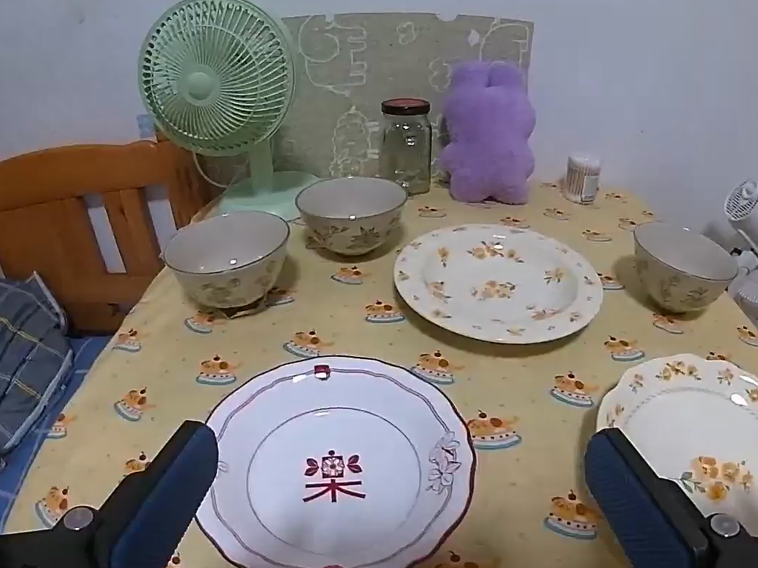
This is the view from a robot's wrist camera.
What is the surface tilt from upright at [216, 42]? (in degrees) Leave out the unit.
6

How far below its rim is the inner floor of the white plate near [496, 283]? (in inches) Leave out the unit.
1.1

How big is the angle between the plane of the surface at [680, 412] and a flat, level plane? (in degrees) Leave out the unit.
17

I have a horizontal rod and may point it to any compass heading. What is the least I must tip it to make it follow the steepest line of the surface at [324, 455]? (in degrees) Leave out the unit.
2

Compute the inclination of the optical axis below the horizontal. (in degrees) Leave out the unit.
33

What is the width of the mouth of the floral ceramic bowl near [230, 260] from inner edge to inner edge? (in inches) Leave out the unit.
4.6

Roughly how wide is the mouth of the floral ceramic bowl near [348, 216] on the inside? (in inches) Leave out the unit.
4.5

